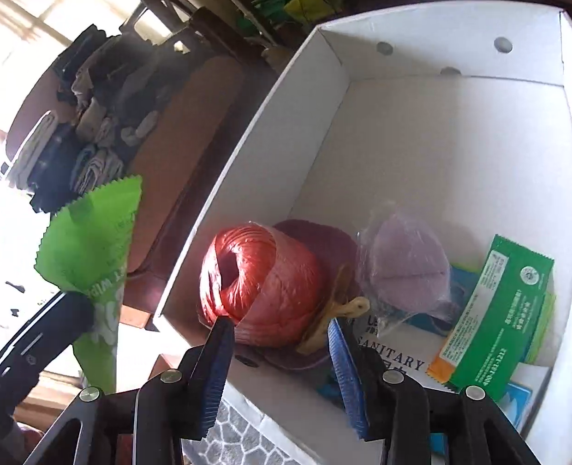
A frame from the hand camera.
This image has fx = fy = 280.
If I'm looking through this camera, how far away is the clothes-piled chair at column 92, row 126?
0.707 m.
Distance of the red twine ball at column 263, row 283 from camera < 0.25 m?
Yes.
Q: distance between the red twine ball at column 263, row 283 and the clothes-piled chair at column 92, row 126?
0.880 m.
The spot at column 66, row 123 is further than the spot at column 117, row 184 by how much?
0.493 m.
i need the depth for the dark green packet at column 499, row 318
0.148 m.
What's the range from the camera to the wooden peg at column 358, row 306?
0.190 m.
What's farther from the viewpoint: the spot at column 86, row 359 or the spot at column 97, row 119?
The spot at column 97, row 119.
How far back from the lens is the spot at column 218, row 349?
0.089 m.
